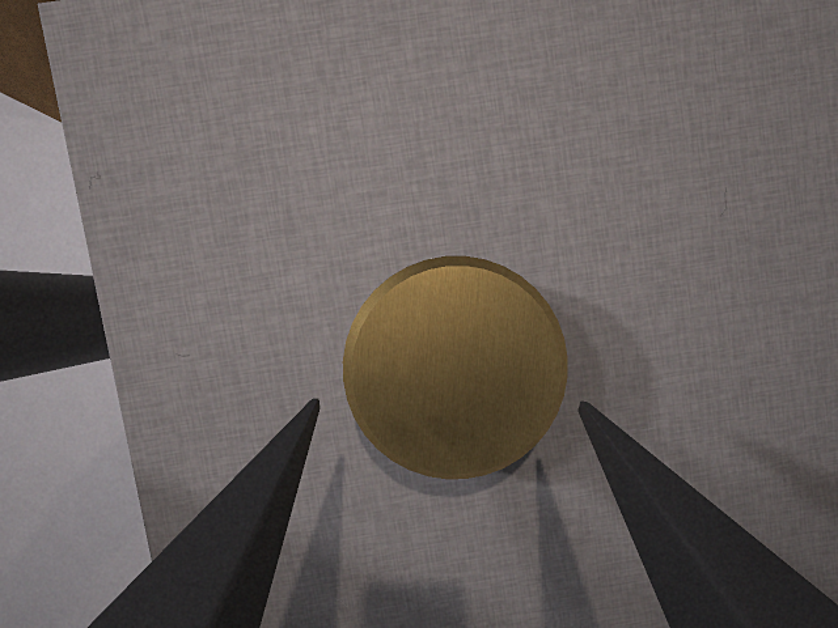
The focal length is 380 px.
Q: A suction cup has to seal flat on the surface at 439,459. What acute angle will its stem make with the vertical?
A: 0 degrees
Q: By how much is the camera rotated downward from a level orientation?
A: 87 degrees
